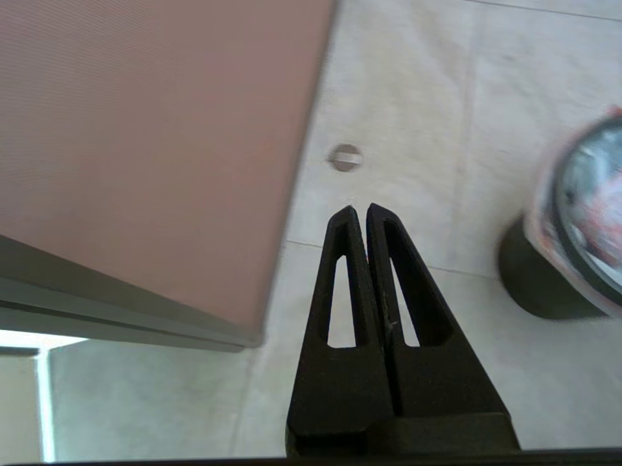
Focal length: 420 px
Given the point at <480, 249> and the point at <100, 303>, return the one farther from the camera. The point at <480, 249>
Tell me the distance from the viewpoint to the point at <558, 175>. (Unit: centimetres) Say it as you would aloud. Forty-eight centimetres
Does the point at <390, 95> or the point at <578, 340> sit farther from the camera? The point at <390, 95>
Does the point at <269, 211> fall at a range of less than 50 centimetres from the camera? No
